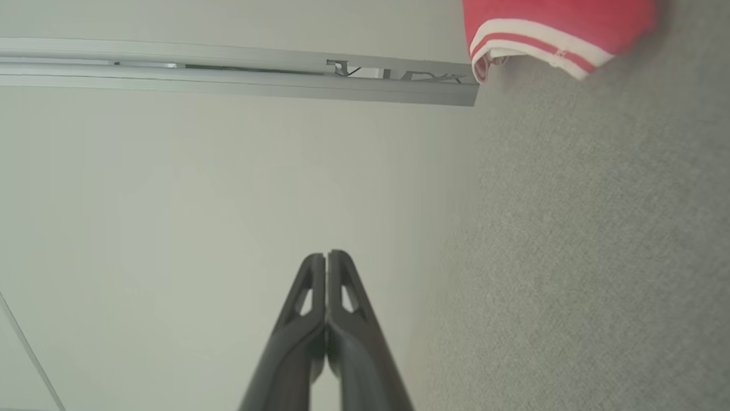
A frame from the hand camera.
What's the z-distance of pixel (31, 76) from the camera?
23.2 inches

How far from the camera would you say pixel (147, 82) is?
24.5 inches

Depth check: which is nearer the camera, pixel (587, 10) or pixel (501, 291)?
Pixel (587, 10)

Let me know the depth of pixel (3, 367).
35.7 inches

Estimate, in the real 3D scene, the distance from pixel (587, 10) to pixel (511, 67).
3.9 inches

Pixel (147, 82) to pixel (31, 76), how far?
7.5 inches

